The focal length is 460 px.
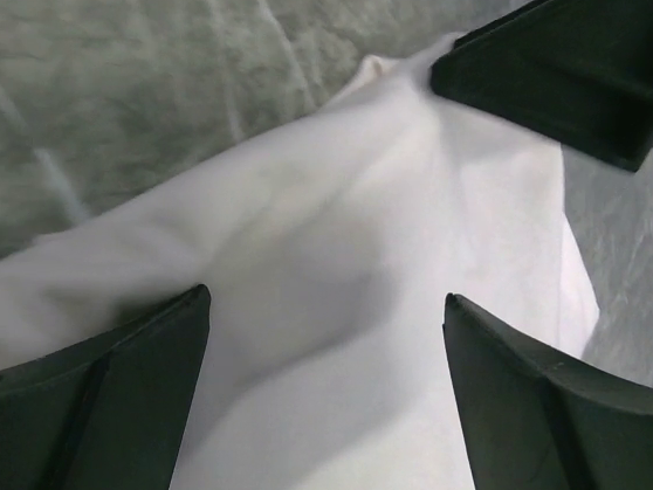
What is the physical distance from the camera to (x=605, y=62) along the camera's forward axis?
144 mm

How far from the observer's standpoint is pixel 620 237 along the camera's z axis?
39.4cm

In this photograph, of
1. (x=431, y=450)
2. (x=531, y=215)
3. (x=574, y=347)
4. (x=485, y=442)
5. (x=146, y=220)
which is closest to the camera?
(x=485, y=442)

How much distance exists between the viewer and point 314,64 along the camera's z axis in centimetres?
19.2

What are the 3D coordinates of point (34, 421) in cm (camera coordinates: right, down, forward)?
(-4.3, 2.6, 6.8)

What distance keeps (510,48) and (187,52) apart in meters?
0.112

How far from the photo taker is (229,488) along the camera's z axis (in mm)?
165

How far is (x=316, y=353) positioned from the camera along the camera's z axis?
18.8 centimetres

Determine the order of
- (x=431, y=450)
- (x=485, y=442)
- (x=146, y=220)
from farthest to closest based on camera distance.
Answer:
(x=431, y=450), (x=146, y=220), (x=485, y=442)

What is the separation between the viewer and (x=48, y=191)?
0.138 meters

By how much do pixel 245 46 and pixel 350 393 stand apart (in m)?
0.147

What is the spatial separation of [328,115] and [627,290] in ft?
1.213

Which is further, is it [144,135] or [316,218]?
[316,218]

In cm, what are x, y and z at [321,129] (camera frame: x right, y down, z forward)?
(-0.2, -4.6, 18.1)

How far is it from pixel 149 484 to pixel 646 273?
48.7 centimetres

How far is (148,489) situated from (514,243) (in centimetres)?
22.5

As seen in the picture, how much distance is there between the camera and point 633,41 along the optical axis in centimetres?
13.9

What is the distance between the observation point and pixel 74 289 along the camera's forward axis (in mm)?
135

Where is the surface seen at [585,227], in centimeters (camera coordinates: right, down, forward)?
(20.4, -1.4, 35.0)

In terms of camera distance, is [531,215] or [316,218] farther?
[531,215]

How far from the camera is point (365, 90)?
202mm

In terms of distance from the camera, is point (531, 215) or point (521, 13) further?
point (531, 215)

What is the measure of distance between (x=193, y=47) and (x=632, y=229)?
0.415 m
